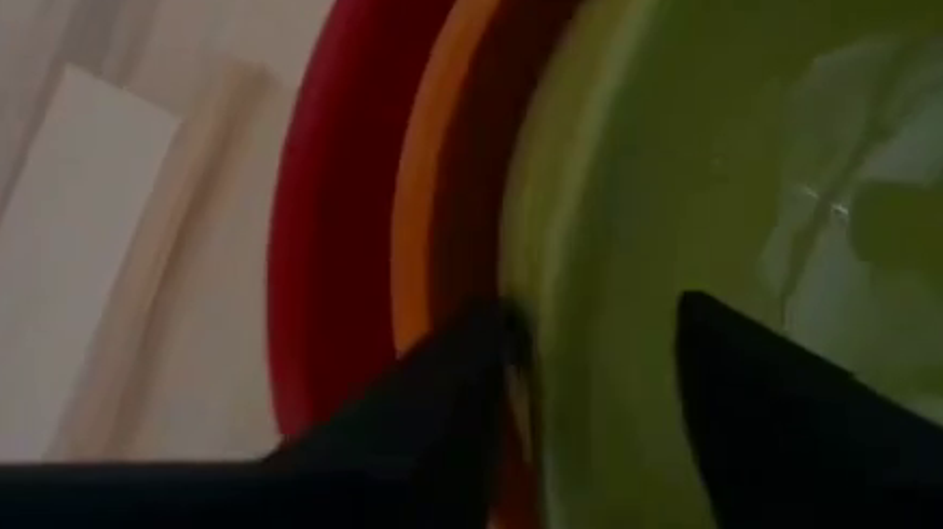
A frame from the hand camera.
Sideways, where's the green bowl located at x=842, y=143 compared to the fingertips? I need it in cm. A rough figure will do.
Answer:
6 cm to the right
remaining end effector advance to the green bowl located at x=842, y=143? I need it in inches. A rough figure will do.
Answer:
around 2 in
